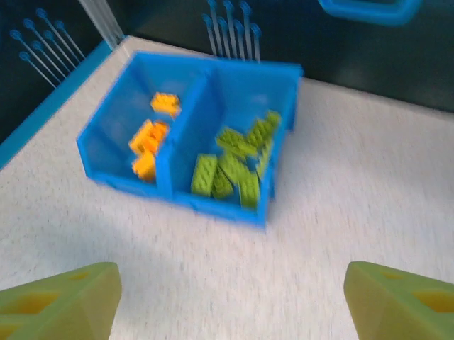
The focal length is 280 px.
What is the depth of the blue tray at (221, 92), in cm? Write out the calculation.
Actual span ≈ 24.2 cm
Edges: (168, 201), (203, 58)
Span in the image = √((203 - 168)² + (201 - 58)²) = 147 px
Depth = focal length × actual span / span in the image = 280 × 24.2 / 147 = 46.1 cm
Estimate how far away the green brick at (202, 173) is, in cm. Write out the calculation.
Actual span ≈ 3.3 cm
Edges: (194, 171), (214, 176)
Span in the image = √((214 - 194)² + (176 - 171)²) = 21 px
Depth = focal length × actual span / span in the image = 280 × 3.3 / 21 = 44.0 cm
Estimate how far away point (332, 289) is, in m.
0.373
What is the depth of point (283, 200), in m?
0.444
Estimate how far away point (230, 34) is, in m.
0.566
